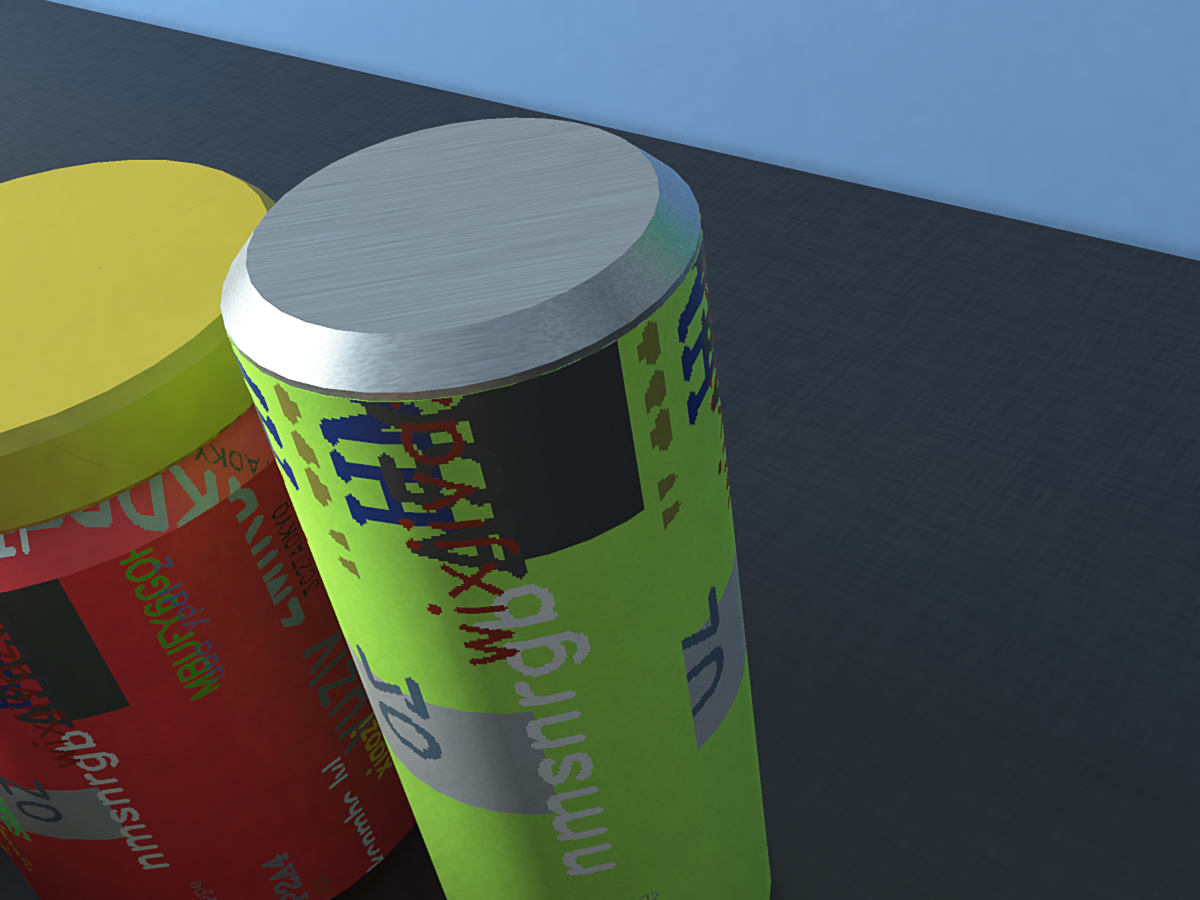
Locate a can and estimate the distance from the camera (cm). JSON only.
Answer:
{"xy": [519, 500], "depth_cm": 13.3}

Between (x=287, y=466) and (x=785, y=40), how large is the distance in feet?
1.007

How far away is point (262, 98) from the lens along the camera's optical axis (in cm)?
52.0

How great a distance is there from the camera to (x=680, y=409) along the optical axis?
139 millimetres

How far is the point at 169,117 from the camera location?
51.8 cm

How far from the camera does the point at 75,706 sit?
18.3 centimetres

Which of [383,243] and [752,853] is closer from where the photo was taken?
[383,243]

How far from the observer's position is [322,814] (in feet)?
0.706

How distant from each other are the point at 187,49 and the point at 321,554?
48.6 centimetres

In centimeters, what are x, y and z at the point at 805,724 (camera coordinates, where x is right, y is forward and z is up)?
(3.9, 24.8, -5.2)

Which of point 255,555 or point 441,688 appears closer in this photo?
point 441,688

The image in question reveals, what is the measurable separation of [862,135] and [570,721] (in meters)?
0.297

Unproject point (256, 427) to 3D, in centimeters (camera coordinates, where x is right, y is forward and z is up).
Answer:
(-4.8, 18.3, 0.3)

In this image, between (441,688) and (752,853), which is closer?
(441,688)

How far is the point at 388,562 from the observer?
0.140m

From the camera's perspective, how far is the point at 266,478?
18.2 centimetres

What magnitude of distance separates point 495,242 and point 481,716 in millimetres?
56

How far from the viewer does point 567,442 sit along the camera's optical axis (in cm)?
13.0
